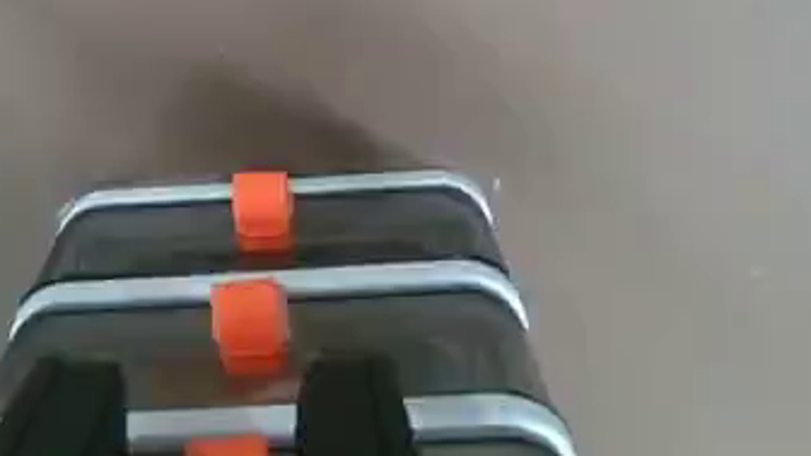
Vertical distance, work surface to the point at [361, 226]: 2.7 cm.
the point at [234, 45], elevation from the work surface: 0.0 cm.
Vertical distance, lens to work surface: 24.8 cm.
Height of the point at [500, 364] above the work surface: 8.2 cm.
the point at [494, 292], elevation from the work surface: 5.6 cm.
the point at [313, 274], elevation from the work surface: 5.2 cm.
